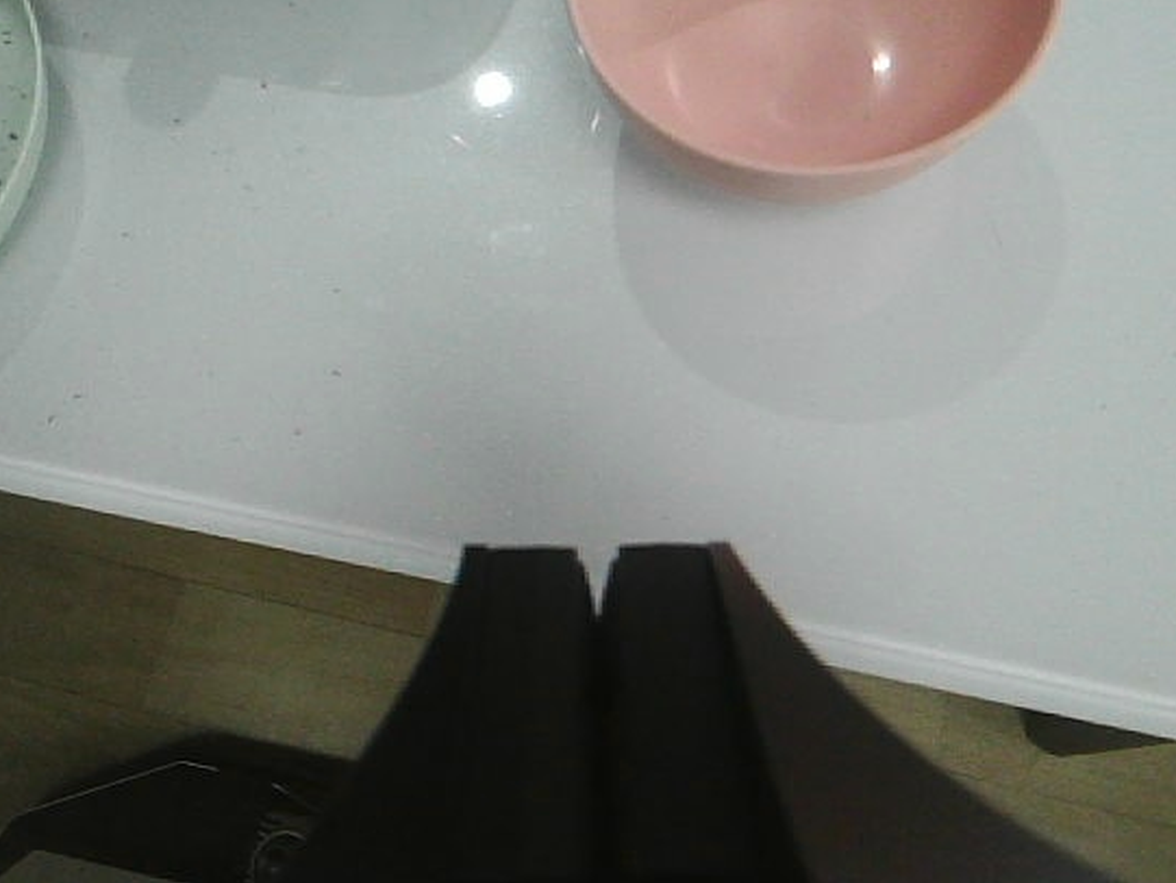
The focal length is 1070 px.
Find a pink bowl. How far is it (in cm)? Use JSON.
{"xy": [809, 14], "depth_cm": 34.5}
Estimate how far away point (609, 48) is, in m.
0.304
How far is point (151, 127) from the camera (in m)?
0.357
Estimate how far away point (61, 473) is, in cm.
31.7
